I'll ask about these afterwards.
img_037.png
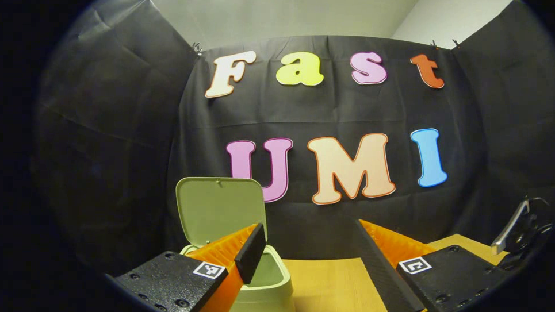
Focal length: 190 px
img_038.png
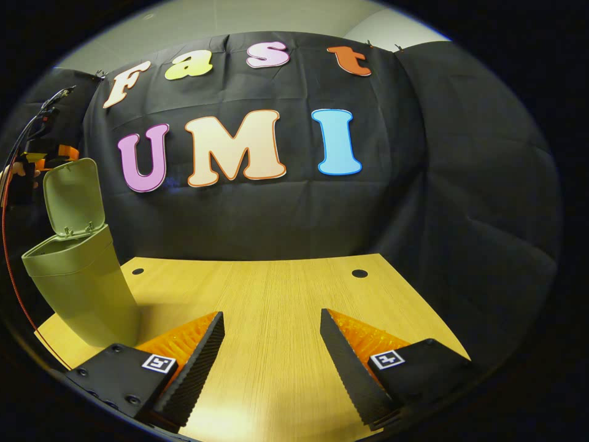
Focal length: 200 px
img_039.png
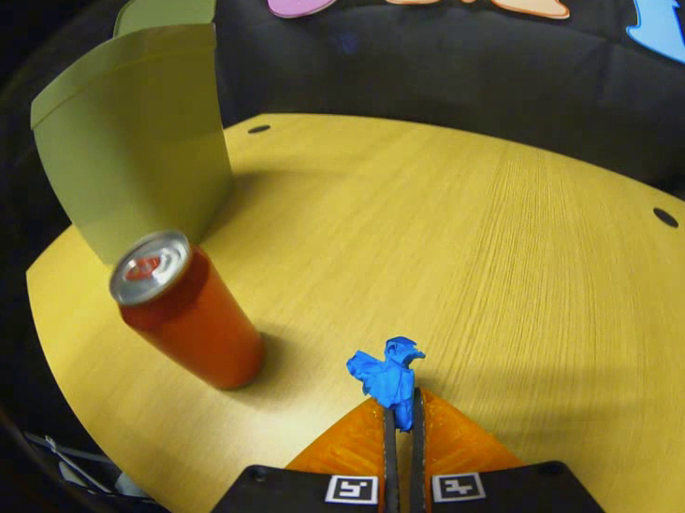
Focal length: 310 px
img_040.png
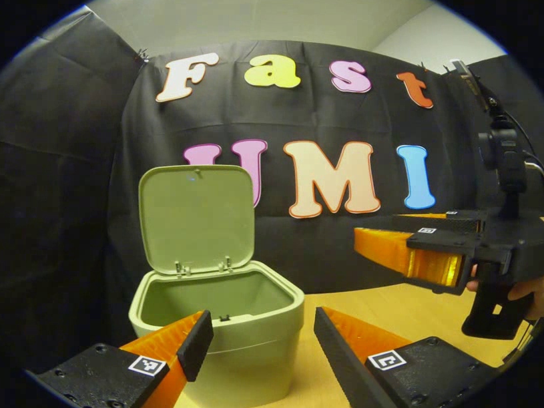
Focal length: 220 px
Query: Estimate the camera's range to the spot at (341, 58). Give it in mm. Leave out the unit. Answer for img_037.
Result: 732
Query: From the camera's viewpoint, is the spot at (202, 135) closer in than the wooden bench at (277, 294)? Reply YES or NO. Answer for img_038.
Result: NO
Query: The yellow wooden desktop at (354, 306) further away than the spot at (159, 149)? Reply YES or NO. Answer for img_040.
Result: NO
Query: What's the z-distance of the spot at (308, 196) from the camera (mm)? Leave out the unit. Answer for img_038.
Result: 730
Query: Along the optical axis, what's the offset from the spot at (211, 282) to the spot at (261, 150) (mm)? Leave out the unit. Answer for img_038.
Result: 105
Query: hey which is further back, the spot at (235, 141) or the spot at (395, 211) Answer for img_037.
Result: spot at (235, 141)
